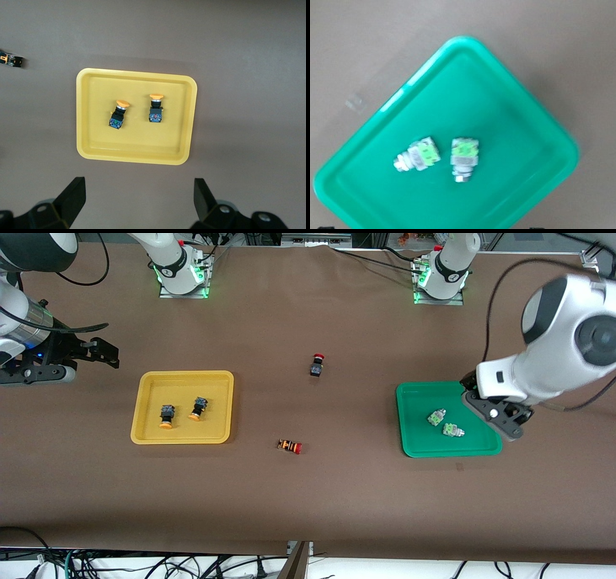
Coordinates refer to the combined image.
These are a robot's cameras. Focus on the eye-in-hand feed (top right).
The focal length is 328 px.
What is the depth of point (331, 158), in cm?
50.2
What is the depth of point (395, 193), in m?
0.512
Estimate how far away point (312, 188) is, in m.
0.528
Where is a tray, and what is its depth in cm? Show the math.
Position in the image: (520, 117)
Opposite edges: (383, 104), (507, 228)
Span in the image = sqrt((507 - 383)^2 + (228 - 104)^2) = 175 px
Actual span ≈ 26.8 cm
Distance = focal length * actual span / span in the image = 328 * 26.8 / 175 = 50.2 cm
